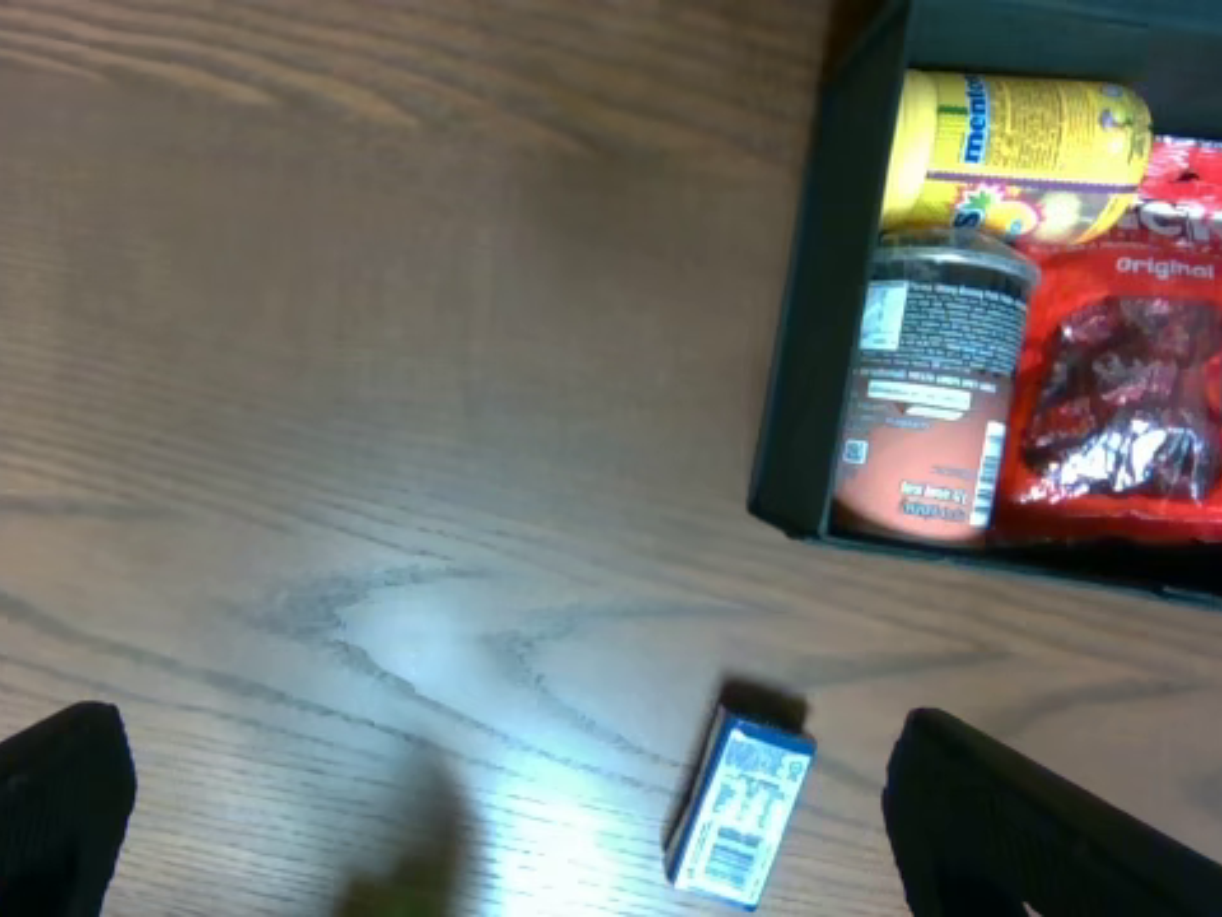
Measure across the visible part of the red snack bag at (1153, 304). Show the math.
True size ≈ 14.4 cm
Edge pixels: (1153, 164), (1153, 541)
Size in the image = 541 - 164 = 377 px
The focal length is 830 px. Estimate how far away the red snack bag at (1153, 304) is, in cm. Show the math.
Depth = focal length * true size / size in the image = 830 * 14.4 / 377 = 31.7 cm
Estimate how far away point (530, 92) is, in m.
0.347
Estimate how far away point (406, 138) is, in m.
0.350
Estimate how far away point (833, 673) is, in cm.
35.5
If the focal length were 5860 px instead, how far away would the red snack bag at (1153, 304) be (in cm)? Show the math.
Depth = focal length * true size / size in the image = 5860 * 14.4 / 377 = 223.8 cm
